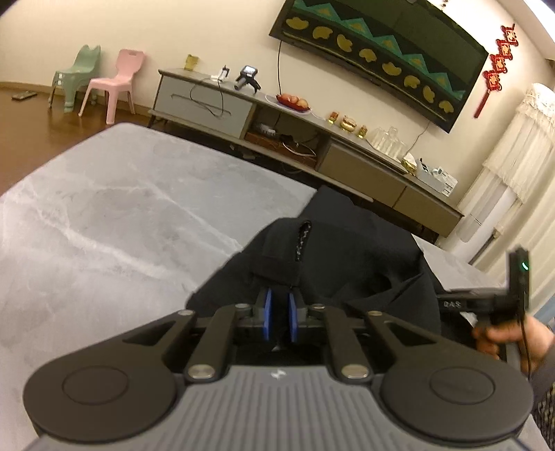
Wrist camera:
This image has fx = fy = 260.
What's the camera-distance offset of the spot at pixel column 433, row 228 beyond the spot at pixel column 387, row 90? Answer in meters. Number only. 0.26
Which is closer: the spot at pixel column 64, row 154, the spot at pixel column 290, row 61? spot at pixel column 64, row 154
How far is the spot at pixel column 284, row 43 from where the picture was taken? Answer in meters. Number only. 1.31
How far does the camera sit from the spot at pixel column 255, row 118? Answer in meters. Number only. 1.43
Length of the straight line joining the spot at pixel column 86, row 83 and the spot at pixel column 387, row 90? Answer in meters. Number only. 2.17
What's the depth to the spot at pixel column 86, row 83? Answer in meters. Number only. 1.31
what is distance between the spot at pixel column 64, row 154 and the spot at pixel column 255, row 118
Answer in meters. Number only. 1.29
